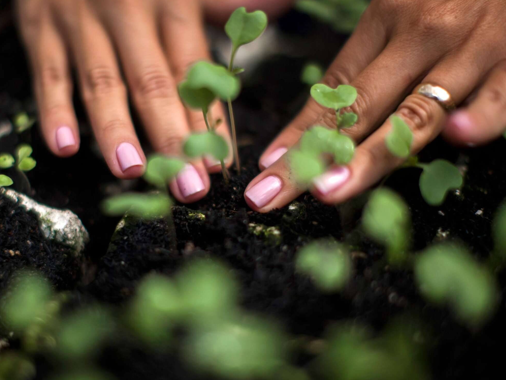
(1) Tell which is farther away: the gold ring or the tiny seedling pair of leaves @ (456, 282).
Solution: the gold ring
(2) Which has the bigger maximum extent, the green sprout @ (241, 37) or the gold ring?
Solution: the green sprout
(3) What's the grasp width for the heart-shaped leaf @ (438, 181)?
Solution: 1.8 cm
(4) What distance separates the green sprout @ (241, 37) from the camera?
Solution: 21.7 cm
